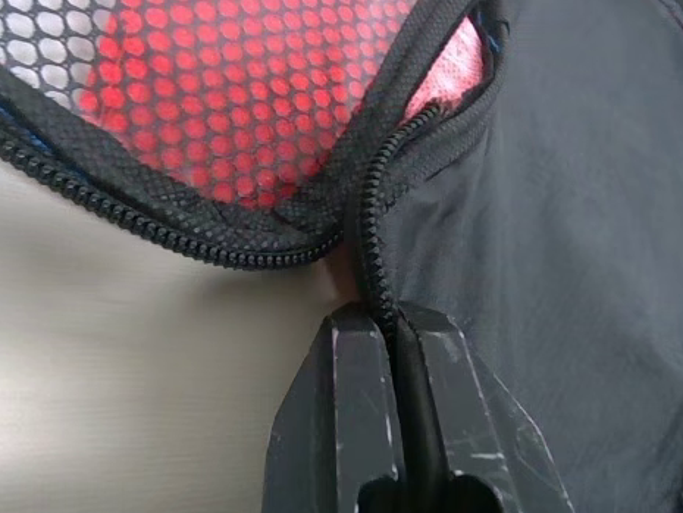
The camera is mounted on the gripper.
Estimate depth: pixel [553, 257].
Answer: about 0.137 m
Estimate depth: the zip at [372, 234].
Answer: about 0.089 m
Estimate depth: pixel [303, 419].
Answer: about 0.065 m
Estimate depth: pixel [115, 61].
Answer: about 0.098 m
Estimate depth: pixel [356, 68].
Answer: about 0.119 m
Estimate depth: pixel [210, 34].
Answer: about 0.108 m
